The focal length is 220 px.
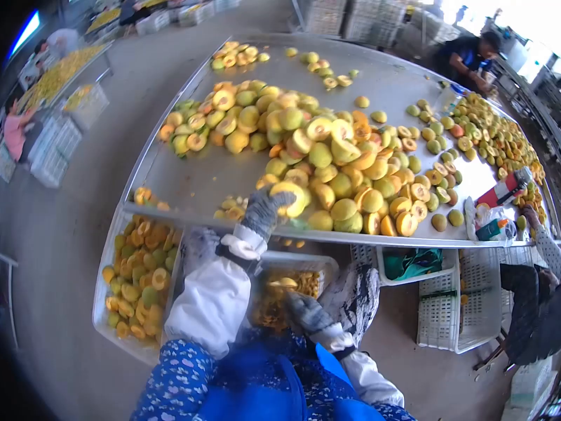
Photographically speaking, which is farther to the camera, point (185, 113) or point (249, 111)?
point (185, 113)

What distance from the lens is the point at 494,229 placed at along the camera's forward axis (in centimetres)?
44.0

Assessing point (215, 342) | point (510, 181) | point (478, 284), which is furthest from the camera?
point (478, 284)

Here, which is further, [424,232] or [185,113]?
[185,113]

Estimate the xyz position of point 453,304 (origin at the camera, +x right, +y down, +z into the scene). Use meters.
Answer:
(0.636, 0.371, 0.558)

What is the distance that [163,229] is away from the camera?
70.8 cm

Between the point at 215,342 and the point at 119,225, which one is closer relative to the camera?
the point at 215,342

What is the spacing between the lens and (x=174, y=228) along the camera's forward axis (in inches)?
28.64

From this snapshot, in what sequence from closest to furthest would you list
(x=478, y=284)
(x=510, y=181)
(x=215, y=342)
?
(x=215, y=342)
(x=510, y=181)
(x=478, y=284)

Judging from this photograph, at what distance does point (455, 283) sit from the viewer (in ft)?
1.92

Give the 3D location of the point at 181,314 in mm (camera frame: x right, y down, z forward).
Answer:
(-150, 154, 270)

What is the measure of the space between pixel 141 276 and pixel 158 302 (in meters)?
0.11

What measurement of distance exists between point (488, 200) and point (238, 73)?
1191mm

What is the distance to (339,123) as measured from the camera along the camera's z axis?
19.75 inches

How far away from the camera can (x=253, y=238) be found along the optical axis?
0.36m

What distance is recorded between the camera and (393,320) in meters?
0.78

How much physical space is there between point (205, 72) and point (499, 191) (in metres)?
1.30

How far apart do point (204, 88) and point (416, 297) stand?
137.1 cm

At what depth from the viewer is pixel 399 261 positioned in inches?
22.74

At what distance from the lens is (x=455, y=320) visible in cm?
51.2

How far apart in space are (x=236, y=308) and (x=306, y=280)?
49.7 centimetres

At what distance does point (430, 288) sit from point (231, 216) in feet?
2.87

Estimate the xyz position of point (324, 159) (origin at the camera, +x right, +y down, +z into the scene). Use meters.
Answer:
(0.104, -0.123, 0.499)
